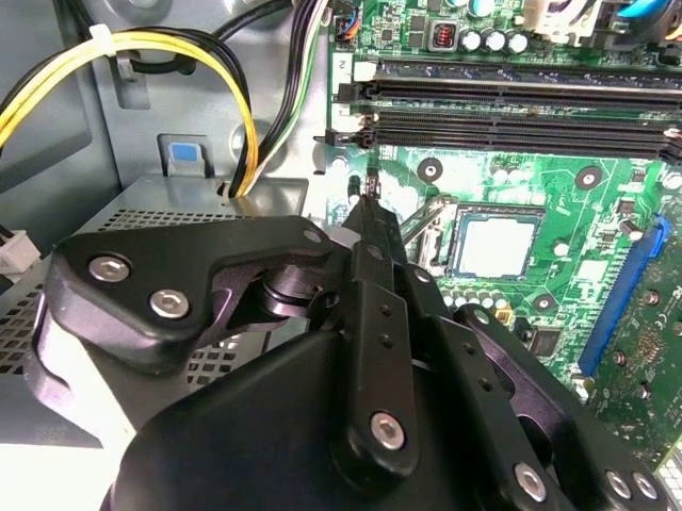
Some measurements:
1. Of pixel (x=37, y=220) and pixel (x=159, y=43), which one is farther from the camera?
Pixel (x=37, y=220) is further away.
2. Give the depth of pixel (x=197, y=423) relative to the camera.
Close to 5.9 centimetres.
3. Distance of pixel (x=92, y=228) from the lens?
16.7 centimetres, roughly.
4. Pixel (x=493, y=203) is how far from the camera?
Estimated at 20.7 centimetres.
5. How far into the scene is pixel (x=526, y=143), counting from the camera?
Around 18.8 centimetres.
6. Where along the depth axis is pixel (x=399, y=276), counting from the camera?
I'd say 12.9 centimetres.
